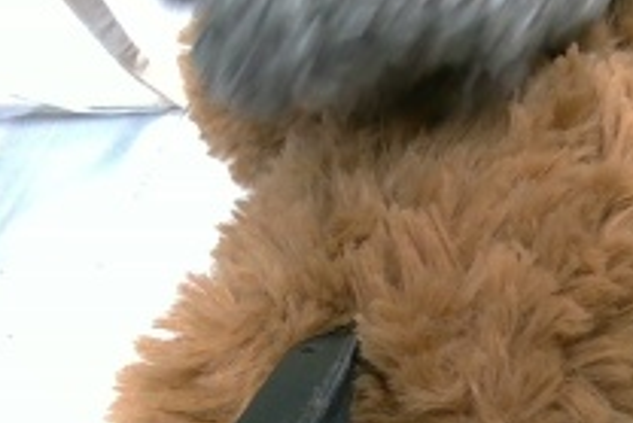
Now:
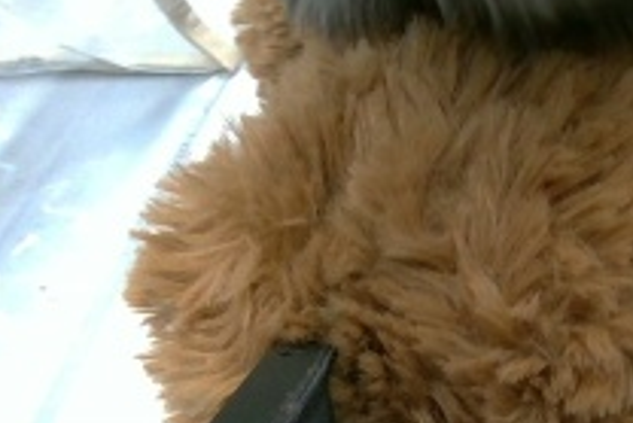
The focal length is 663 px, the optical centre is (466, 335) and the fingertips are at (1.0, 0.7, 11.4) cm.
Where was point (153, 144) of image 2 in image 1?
[113, 183]
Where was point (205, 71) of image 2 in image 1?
[157, 110]
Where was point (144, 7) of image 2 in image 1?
[93, 52]
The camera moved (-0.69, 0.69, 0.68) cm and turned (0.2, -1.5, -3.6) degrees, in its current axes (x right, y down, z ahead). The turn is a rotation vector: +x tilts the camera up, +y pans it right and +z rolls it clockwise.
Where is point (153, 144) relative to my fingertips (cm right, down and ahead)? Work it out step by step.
In image 1: (113, 183)
Lens distortion: small
Corrected for the turn = (113, 183) rotated by (-0.2, 1.5, 3.6) degrees = (145, 166)
Shift in y = 166 − 144 = 22 px
Pixels from centre = 166 − 335 = -169 px
Depth = (focal length × move down − pixels from centre × move ahead) / shift = (663 × 0.69 − (-169) × 0.68) / 22 = (457.47 − (-114.92)) / 22 = 572.39 / 22 = 26.0 cm
Right of the camera = (x − centre x) × depth / focal length = (153 − 466) × 26.0 / 663 = -12.3 cm
Down from the camera = (y − centre y) × depth / focal length = (144 − 335) × 26.0 / 663 = -7.5 cm
Offset = (right, down, depth) − fingertips = (-12.3, -7.5, 26.0) − (1.0, 0.7, 11.4) = (-13.3, -8.2, 14.6) cm
Between the fingers? no
